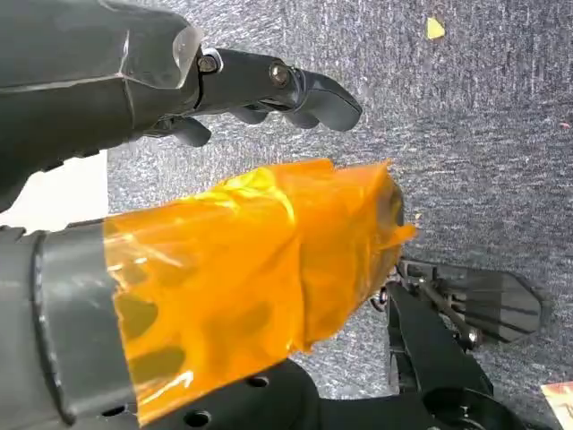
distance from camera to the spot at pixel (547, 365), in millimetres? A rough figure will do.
481
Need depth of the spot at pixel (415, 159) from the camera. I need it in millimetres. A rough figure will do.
555
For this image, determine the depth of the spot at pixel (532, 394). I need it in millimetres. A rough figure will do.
493
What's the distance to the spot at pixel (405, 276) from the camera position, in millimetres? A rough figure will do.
562
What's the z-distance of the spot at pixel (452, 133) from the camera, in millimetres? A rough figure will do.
524
